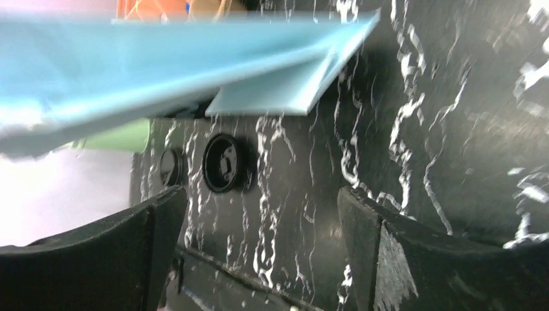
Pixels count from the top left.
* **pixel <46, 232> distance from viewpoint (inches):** 27.5
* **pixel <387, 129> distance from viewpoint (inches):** 9.9
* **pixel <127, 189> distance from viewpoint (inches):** 32.5
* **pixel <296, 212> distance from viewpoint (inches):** 12.8
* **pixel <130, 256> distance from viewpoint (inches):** 3.6
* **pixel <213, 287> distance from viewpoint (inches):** 17.5
